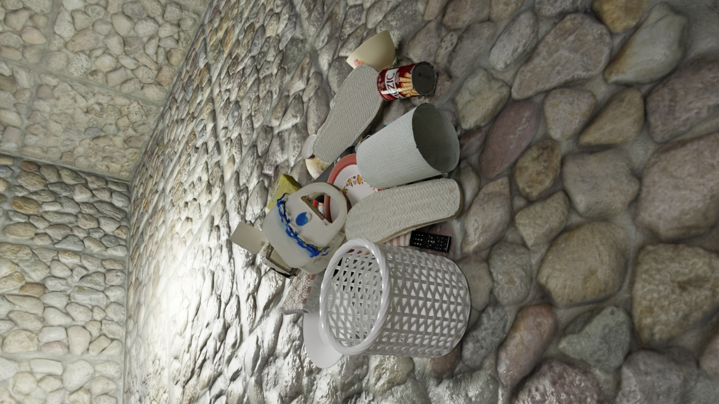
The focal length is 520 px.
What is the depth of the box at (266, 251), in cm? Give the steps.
Endpoints: (235, 228), (298, 272)
Actual size ~ 18.8 cm
Size in pixels = sqrt((298 - 235)**2 + (272 - 228)**2) = 77 px
Distance = focal length * actual size / size in pixels = 520 * 18.8 / 77 = 127.0 cm
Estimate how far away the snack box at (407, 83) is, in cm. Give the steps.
Endpoints: (376, 84), (437, 77)
Actual size ~ 12.9 cm
Size in pixels = sqrt((437 - 376)**2 + (84 - 77)**2) = 61 px
Distance = focal length * actual size / size in pixels = 520 * 12.9 / 61 = 110.0 cm
